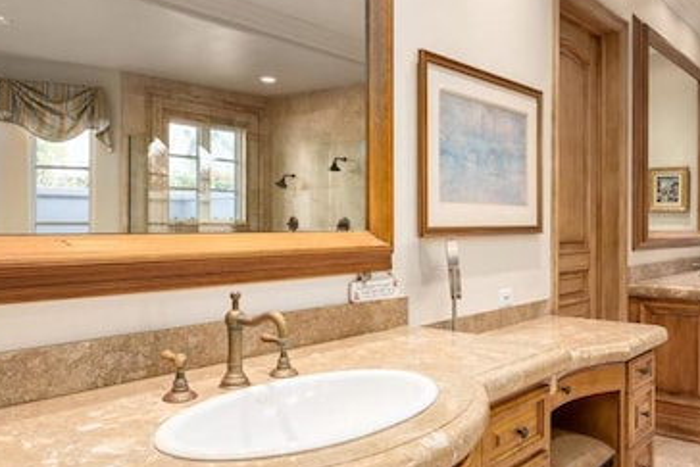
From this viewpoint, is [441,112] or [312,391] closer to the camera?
[312,391]

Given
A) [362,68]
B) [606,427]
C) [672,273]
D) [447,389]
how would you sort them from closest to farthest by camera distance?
[447,389] < [362,68] < [606,427] < [672,273]

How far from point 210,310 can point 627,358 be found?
1561 mm

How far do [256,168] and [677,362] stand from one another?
2979 millimetres

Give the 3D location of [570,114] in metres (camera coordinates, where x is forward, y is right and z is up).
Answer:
(3.23, 1.25, 0.67)

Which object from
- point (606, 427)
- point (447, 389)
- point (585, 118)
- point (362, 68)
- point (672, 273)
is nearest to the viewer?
point (447, 389)

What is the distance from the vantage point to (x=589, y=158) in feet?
11.0

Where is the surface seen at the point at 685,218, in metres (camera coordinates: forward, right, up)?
(4.30, 2.57, 0.12)

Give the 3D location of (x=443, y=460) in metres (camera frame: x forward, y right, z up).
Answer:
(0.95, 0.16, -0.37)

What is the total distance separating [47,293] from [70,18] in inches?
22.5

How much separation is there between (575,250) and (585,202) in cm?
31

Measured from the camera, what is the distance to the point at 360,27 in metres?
1.89

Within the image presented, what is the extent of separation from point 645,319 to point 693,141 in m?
1.89

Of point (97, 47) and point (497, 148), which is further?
point (497, 148)

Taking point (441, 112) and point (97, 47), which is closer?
point (97, 47)

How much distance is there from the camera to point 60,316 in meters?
1.29

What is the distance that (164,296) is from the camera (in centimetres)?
145

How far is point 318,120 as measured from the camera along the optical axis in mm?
1794

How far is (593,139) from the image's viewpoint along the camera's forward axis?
339cm

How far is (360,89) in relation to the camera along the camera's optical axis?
1.89 m

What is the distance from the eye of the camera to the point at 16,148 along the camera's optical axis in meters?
1.24

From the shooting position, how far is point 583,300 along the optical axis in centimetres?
326

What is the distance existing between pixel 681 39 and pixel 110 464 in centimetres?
480
